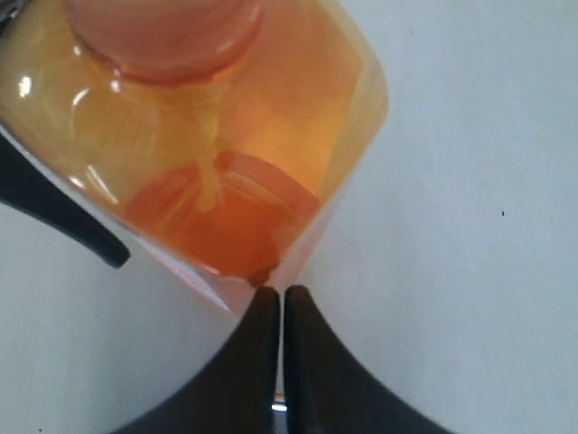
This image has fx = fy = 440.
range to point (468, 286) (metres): 0.284
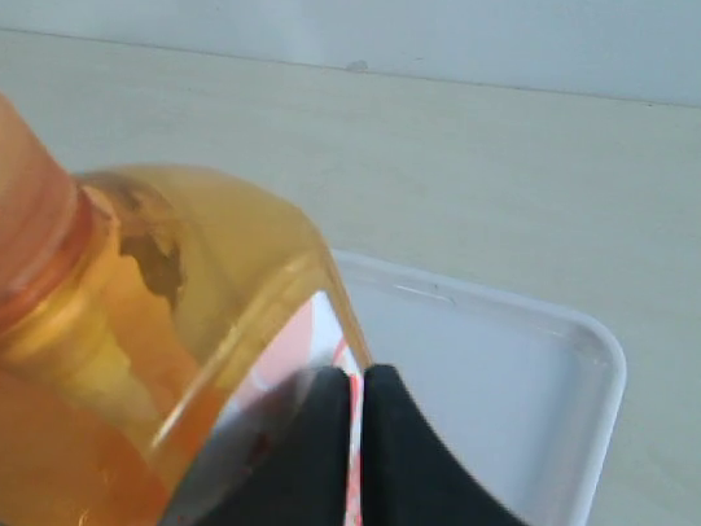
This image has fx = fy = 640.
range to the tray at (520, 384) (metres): 0.304
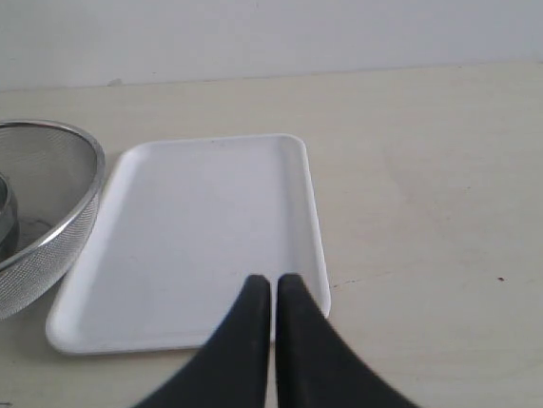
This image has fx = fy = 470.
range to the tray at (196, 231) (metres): 0.407
